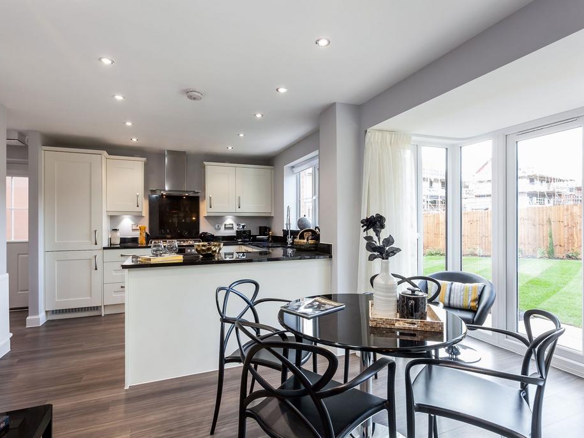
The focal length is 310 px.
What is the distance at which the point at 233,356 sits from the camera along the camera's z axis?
6.41 feet

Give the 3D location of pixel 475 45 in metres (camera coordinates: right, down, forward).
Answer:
(1.20, -1.14, 2.04)

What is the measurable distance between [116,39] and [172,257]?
1680 millimetres

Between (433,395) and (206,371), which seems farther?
(206,371)

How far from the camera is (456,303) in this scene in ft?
9.83

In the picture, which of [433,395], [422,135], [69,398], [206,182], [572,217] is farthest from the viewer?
[206,182]

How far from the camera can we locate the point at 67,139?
4567 millimetres

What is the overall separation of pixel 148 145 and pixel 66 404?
3.88 meters

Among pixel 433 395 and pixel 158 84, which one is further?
pixel 158 84

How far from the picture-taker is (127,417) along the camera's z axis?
6.81 ft

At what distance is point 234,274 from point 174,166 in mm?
3198

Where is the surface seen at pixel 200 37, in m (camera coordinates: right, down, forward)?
(-0.60, -1.19, 2.05)

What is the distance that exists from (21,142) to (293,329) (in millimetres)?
5200

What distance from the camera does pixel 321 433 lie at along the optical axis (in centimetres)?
120

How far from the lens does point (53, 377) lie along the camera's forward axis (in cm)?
265

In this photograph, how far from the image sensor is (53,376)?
266cm

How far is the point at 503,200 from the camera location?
3.22 meters

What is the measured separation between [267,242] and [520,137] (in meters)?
3.91

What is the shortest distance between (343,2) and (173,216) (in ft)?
15.2

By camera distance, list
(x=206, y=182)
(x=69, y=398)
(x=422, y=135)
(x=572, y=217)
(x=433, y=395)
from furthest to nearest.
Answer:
(x=206, y=182)
(x=422, y=135)
(x=572, y=217)
(x=69, y=398)
(x=433, y=395)

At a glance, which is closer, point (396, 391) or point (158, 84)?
point (396, 391)

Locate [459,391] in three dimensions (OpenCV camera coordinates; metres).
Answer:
(0.80, 0.82, 1.48)

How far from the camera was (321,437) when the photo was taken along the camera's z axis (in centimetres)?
116
